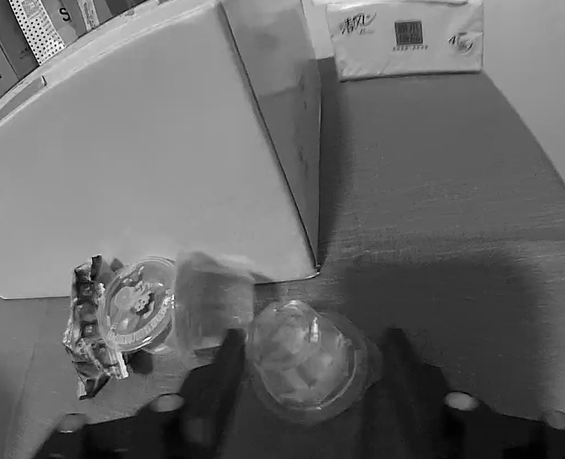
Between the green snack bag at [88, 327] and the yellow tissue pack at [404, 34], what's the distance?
294 mm
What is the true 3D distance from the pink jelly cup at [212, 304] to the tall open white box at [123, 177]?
59 mm
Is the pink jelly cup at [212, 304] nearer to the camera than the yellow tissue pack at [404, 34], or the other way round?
The pink jelly cup
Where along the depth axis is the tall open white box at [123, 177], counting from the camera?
110 mm
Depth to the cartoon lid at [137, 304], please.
132 mm
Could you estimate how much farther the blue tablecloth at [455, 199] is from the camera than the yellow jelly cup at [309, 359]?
55 mm
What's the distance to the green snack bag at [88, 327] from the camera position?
132 mm
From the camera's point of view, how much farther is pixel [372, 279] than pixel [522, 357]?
43 mm
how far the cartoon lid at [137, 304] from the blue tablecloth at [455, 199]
160 mm
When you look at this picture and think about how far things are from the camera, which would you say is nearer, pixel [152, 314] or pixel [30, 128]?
Pixel [30, 128]
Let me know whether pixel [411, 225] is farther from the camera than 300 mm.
No
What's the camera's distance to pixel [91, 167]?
107 mm
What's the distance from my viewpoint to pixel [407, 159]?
189 mm
